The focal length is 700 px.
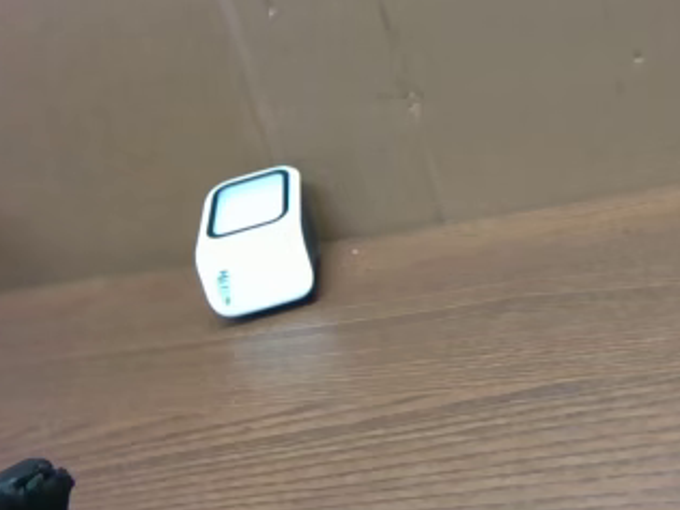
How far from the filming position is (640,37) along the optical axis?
52.2 cm

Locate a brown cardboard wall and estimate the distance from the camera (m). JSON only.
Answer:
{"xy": [612, 9], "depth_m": 0.520}

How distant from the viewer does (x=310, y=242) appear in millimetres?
620

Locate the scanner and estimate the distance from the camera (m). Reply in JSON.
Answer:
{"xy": [252, 246], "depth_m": 0.569}

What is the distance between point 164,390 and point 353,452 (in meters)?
0.19

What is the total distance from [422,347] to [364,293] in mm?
109

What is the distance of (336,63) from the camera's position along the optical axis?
0.61 m

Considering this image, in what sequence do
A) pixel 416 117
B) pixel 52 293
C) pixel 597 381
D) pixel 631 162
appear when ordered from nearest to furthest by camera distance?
pixel 597 381
pixel 631 162
pixel 416 117
pixel 52 293

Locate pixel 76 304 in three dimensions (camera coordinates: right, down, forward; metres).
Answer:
(-0.267, 0.050, 0.761)

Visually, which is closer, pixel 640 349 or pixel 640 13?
pixel 640 349

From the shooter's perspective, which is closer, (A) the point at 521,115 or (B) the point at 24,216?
(A) the point at 521,115

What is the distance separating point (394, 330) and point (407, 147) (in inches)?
7.76

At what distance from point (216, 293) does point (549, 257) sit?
268 mm

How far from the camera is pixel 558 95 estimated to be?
1.854 feet

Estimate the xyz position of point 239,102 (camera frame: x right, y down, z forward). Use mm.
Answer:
(-90, -142, 664)

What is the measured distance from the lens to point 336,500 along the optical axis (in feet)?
1.22

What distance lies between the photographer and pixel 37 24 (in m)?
0.70

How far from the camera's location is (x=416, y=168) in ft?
2.09

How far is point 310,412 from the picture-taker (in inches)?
17.71
